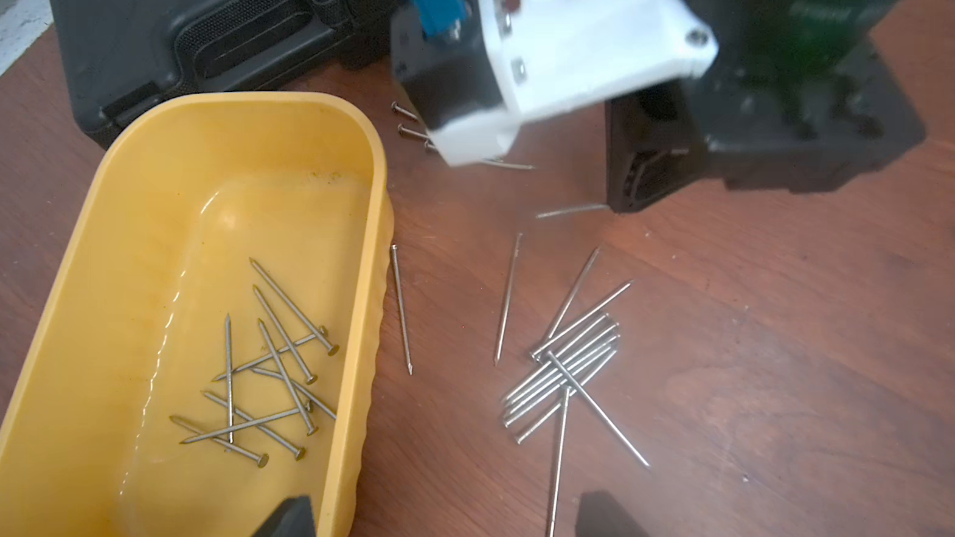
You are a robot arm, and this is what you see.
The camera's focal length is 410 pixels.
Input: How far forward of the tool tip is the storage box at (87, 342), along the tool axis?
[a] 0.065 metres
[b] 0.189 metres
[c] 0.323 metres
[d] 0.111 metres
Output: d
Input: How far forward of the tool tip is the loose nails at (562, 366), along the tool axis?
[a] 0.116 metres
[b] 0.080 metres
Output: a
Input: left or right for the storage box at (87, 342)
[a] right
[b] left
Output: b
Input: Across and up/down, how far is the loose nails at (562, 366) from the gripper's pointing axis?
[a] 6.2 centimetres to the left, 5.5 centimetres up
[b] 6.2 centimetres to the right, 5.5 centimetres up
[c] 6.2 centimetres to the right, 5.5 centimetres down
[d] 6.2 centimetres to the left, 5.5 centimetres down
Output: c
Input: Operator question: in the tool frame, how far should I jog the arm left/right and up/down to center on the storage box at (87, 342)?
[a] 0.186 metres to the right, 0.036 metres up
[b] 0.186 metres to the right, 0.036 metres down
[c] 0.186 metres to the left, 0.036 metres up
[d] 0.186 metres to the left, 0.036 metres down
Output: d
